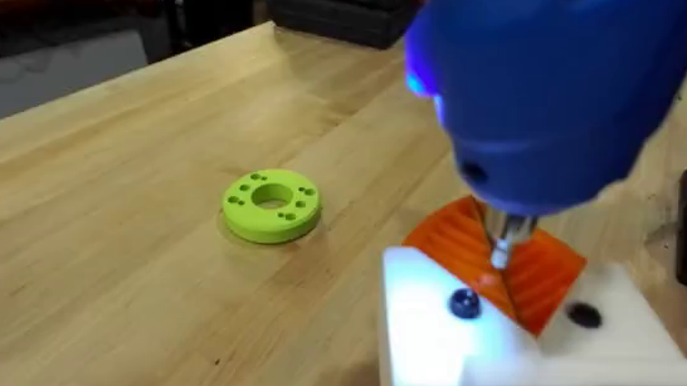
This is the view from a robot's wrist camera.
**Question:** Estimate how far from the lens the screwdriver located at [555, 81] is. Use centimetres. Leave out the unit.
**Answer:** 8.8

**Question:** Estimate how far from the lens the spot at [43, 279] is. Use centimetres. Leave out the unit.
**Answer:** 36.4

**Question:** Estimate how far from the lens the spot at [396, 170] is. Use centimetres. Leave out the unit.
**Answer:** 50.3

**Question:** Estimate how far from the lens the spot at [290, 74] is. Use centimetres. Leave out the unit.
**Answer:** 68.9

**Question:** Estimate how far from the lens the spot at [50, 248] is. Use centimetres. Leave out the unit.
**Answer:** 39.0

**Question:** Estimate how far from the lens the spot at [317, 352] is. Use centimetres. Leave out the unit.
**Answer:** 32.1

